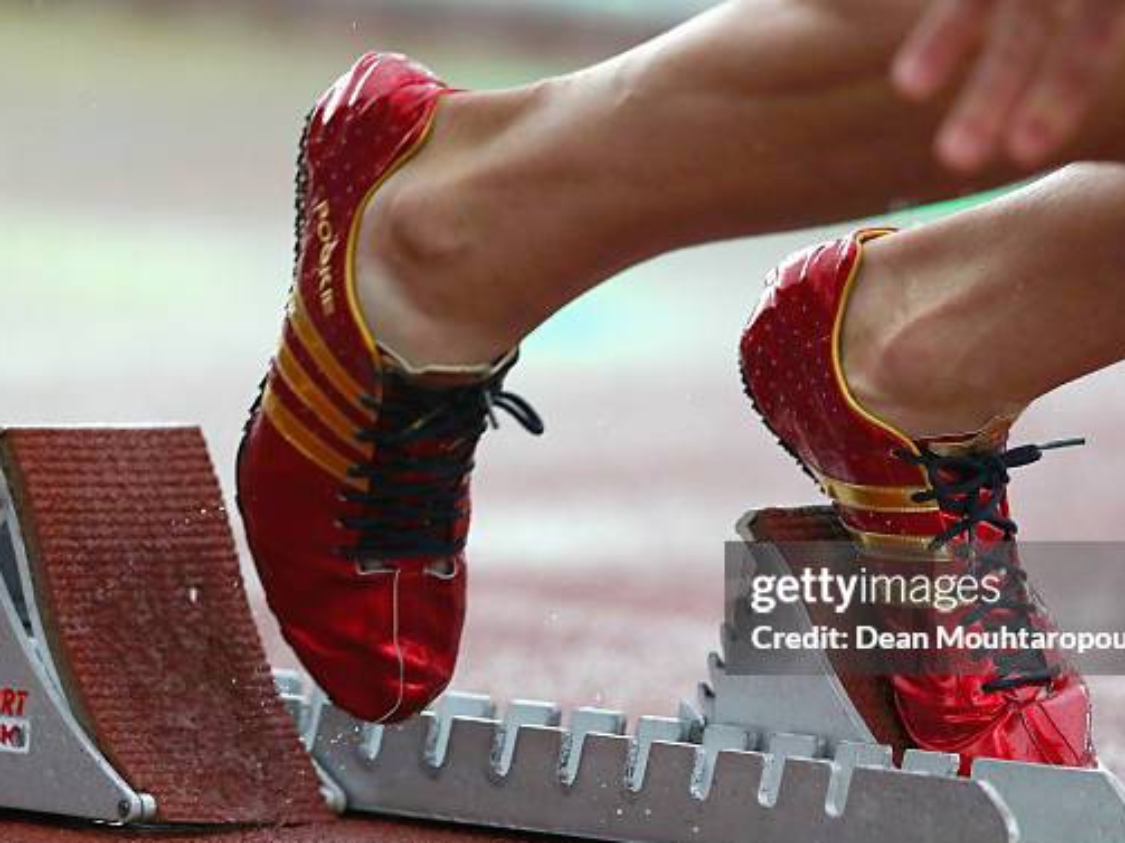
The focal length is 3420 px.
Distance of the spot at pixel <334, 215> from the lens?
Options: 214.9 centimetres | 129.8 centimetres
129.8 centimetres

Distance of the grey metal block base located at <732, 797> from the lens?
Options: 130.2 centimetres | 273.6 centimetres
130.2 centimetres

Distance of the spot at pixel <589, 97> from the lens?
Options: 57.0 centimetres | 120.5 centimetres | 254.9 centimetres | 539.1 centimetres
120.5 centimetres

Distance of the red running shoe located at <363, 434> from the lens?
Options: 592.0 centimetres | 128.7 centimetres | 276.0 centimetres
128.7 centimetres

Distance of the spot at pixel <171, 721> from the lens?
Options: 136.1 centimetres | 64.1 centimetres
136.1 centimetres

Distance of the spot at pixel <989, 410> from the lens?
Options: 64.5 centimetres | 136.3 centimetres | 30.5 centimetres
136.3 centimetres

